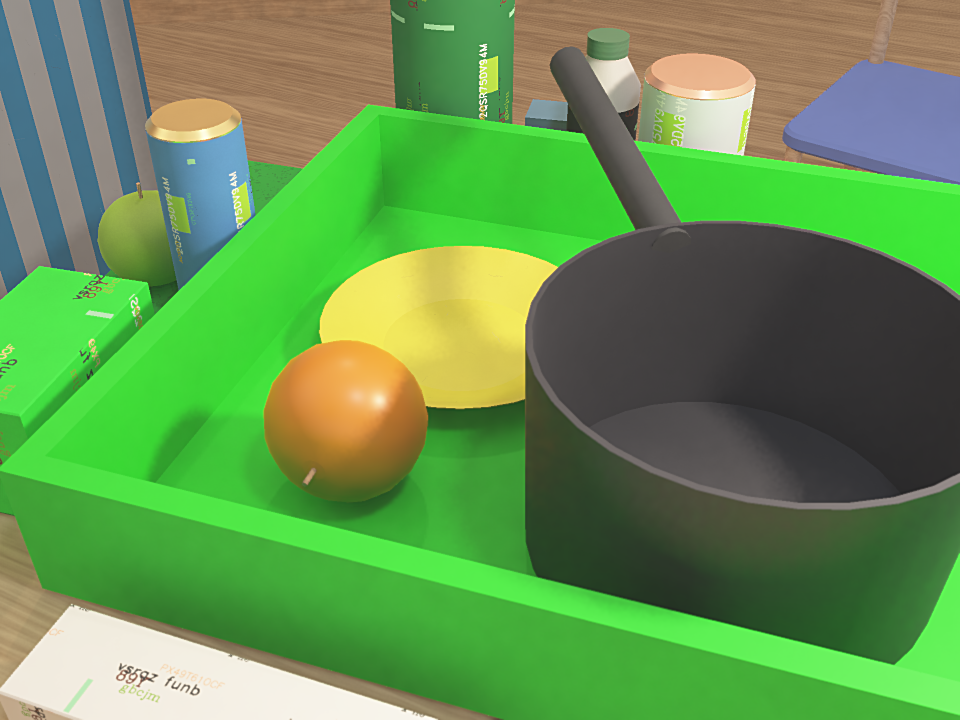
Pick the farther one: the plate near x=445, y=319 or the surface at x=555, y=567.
plate near x=445, y=319
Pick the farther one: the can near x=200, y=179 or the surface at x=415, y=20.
surface at x=415, y=20
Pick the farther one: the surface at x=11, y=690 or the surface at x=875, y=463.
surface at x=875, y=463
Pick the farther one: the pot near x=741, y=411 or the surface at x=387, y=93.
surface at x=387, y=93
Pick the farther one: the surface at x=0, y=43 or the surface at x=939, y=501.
surface at x=0, y=43
